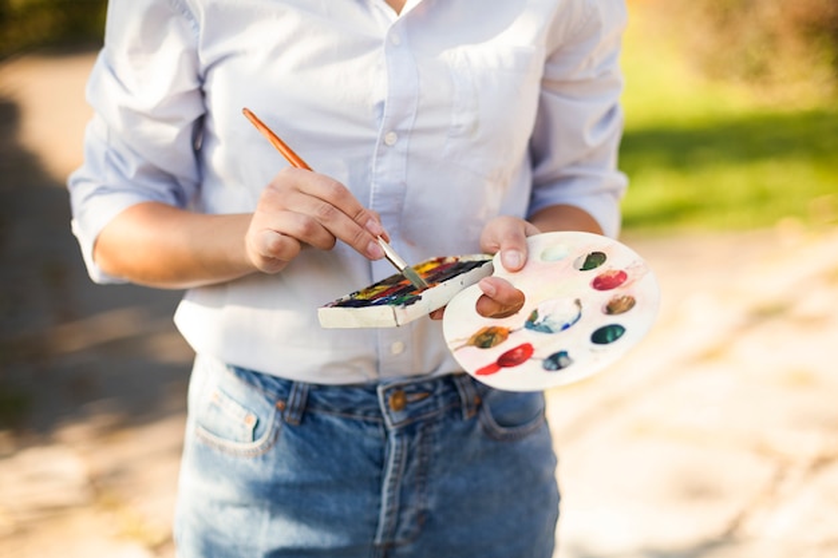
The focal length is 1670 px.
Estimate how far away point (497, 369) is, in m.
1.255
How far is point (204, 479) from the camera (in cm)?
145.3
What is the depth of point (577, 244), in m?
1.341
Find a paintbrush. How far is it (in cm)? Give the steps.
Location: (303, 165)
Endpoints: (242, 109), (426, 288)
Size in pixels = √((426 − 242)² + (288 − 109)²) = 257 px
Actual size ≈ 20.0 cm
Distance from the camera = focal length × actual size / size in pixels = 1670 × 20.0 / 257 = 130.0 cm
